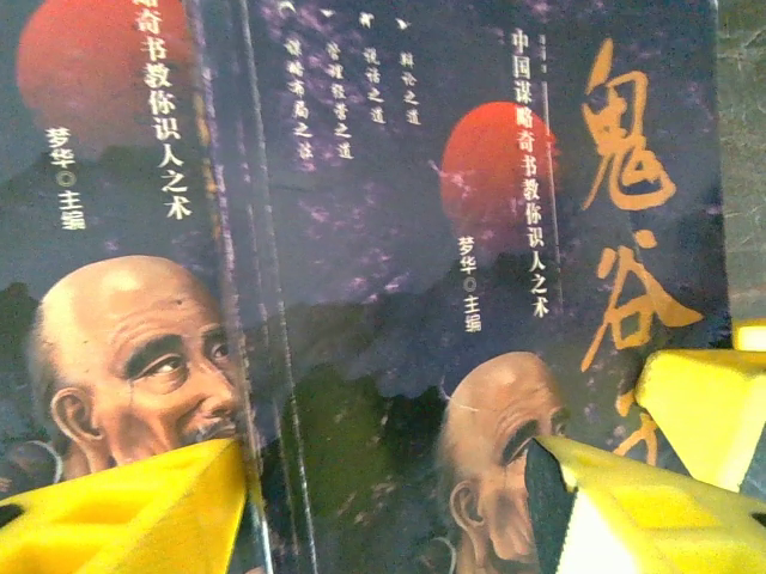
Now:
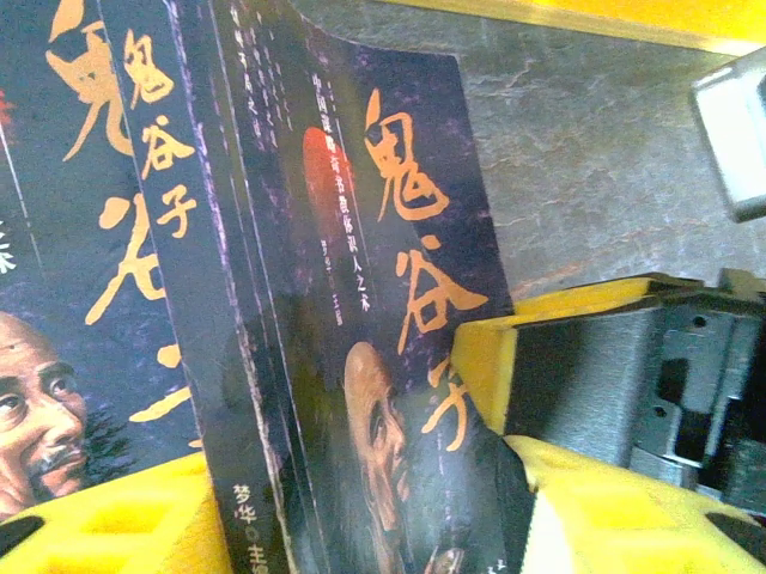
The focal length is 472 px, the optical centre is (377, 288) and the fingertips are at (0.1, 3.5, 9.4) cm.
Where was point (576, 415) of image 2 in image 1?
out of view
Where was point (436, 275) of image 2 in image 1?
[646, 281]
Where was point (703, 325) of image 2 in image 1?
out of view
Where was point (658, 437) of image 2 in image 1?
out of view
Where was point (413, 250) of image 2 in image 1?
[623, 247]
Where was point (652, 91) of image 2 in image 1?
out of view
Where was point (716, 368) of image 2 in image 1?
out of view
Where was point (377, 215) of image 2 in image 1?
[584, 202]
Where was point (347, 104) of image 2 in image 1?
[567, 62]
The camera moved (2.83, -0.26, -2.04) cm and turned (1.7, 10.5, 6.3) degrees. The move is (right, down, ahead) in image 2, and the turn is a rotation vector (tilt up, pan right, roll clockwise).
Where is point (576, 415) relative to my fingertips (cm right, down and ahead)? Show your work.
In image 1: out of view, so can't triangulate
Depth: about 12.6 cm
Right of the camera = (x - centre x) * depth / focal length = (576 - 377) * 12.6 / 472 = 5.3 cm
Down from the camera = (y - centre y) * depth / focal length = (415 - 288) * 12.6 / 472 = 3.4 cm
From the fingertips = (right, down, depth) - fingertips = (5.3, 3.4, 12.6) - (0.1, 3.5, 9.4) = (5.2, -0.1, 3.2) cm
Between the fingers? no
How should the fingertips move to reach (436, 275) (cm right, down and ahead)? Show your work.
In image 1: (646, 281)
Lens distortion: small
Without the rotation = (646, 281) rotated by (-1.7, -10.5, -6.3) degrees = (540, 272)
Parallax in x = 540 - 436 = 104 px
Pixels from centre = 540 - 377 = 163 px
Depth = (focal length * move right - pixels from centre * move ahead) / parallax = (472 * 2.83 - 163 * (-2.04)) / 104 = (1335.76 - (-332.52)) / 104 = 1668.28 / 104 = 16.0 cm
Right of the camera = (x - centre x) * depth / focal length = (436 - 377) * 16.0 / 472 = 2.0 cm
Down from the camera = (y - centre y) * depth / focal length = (275 - 288) * 16.0 / 472 = -0.4 cm
From the fingertips = (right, down, depth) - fingertips = (2.0, -0.4, 16.0) - (0.1, 3.5, 9.4) = (1.9, -3.9, 6.6) cm
Between the fingers? no
